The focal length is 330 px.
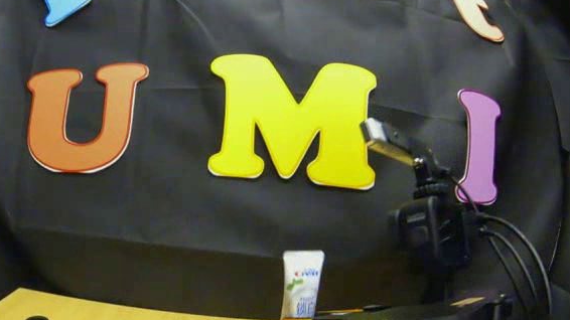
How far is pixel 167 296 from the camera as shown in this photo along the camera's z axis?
524 mm

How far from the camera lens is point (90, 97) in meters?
0.57

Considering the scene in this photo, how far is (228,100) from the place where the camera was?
2.023ft

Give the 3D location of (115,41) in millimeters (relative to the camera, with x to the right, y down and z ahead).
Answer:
(-344, -333, 618)

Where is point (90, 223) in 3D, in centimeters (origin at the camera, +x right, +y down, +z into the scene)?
(-37.0, 13.0, 51.4)

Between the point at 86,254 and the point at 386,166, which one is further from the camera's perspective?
the point at 386,166

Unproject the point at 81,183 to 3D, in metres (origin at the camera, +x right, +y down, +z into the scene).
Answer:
(-0.392, 0.038, 0.527)

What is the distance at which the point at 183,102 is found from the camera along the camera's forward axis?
0.61m

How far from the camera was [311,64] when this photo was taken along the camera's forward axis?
2.175 feet

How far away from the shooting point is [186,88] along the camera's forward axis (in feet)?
2.03

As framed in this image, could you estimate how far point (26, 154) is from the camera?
51.1cm

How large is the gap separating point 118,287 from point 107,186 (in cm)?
23.2

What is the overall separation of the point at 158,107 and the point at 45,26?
1.428ft

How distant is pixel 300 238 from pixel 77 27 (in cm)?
75.0

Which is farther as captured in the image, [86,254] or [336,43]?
[336,43]

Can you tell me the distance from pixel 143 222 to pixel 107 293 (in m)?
0.19

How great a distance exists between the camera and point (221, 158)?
0.59 meters

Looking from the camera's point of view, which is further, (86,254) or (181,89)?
(181,89)

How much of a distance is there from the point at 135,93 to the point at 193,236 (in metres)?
0.36

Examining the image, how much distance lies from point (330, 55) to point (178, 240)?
0.55m

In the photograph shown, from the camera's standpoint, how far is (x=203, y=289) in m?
0.54
